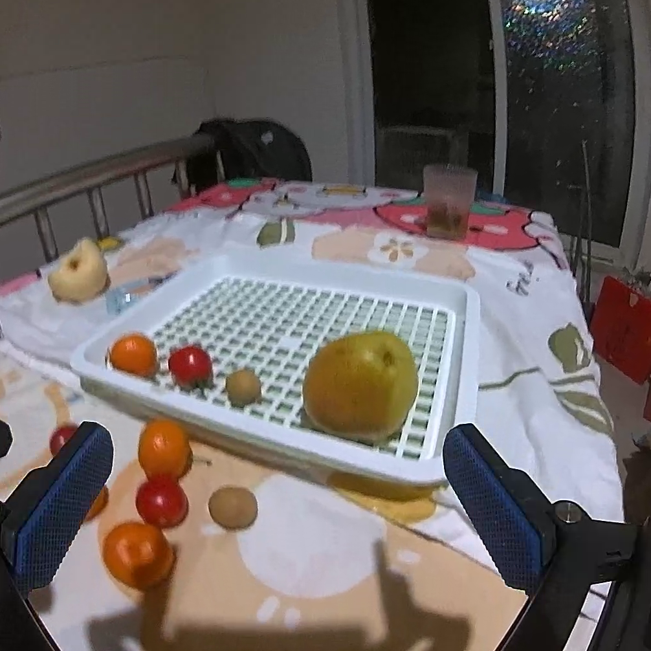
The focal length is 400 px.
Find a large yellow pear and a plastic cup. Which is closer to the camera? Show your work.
Large yellow pear: pixel (359, 384), depth ≈ 21.0 cm
Plastic cup: pixel (450, 200), depth ≈ 55.1 cm
Comparison: 21.0 < 55.1
Answer: large yellow pear
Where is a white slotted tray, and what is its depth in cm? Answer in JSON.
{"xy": [464, 372], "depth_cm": 25.5}
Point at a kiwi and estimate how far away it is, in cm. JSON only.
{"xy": [233, 505], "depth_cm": 20.0}
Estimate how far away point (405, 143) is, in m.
1.991
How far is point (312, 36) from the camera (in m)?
1.795
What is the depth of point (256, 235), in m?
0.614
